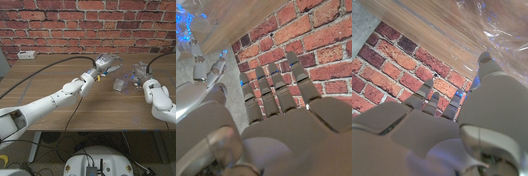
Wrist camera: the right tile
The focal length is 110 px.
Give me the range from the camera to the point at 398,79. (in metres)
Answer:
0.564
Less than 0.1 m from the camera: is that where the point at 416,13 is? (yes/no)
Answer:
no
